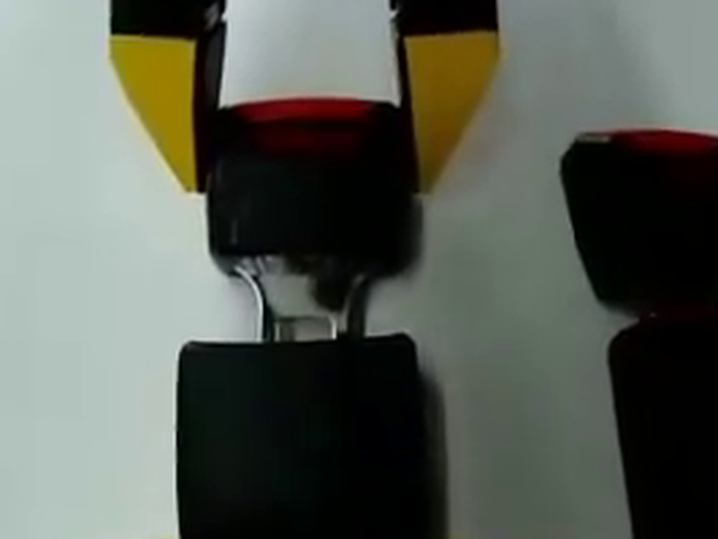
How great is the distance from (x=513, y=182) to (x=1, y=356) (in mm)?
159

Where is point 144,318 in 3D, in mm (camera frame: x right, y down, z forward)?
(-58, 13, 148)

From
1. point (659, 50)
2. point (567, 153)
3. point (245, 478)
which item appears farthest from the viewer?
point (659, 50)

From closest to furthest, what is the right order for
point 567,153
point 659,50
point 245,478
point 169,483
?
point 245,478, point 169,483, point 567,153, point 659,50

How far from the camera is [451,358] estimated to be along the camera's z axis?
0.145 metres

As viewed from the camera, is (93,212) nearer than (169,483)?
No

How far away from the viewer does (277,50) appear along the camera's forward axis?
0.608 ft

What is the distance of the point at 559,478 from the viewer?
0.133m

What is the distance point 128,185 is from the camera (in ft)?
0.539

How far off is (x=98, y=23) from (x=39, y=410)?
5.87 inches

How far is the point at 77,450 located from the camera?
0.437 ft

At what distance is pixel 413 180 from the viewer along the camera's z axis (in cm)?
14.5

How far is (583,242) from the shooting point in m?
0.150

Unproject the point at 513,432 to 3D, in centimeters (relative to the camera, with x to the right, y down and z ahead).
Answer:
(3.9, 4.1, 13.7)

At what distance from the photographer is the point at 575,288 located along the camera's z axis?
5.99 inches

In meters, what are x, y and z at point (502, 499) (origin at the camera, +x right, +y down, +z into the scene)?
(0.036, 0.056, 0.131)

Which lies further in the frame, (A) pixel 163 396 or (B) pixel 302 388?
(A) pixel 163 396

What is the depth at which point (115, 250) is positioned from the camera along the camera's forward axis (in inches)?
6.13

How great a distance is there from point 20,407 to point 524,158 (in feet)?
0.540

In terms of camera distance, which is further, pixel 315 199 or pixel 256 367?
pixel 315 199

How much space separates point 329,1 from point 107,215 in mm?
111

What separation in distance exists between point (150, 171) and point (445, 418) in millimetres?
112

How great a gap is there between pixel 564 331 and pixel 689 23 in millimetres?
156
